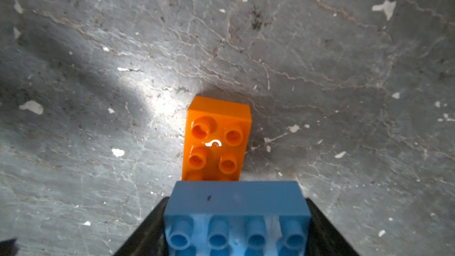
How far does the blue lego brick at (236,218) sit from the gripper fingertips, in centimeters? 2.1
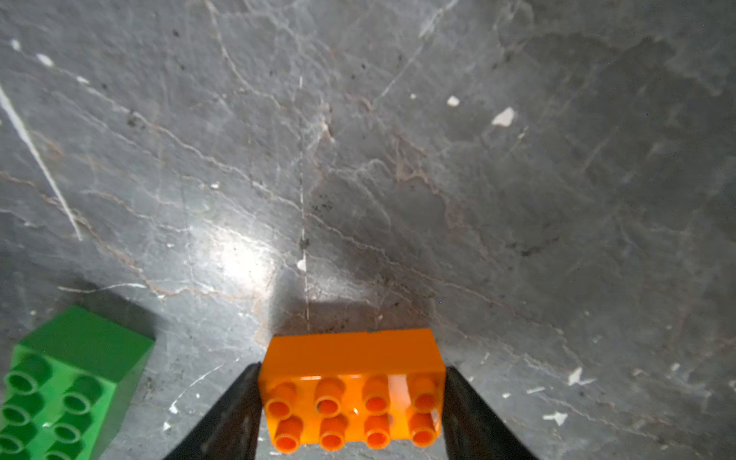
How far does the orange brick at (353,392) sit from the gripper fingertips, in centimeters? 1.0
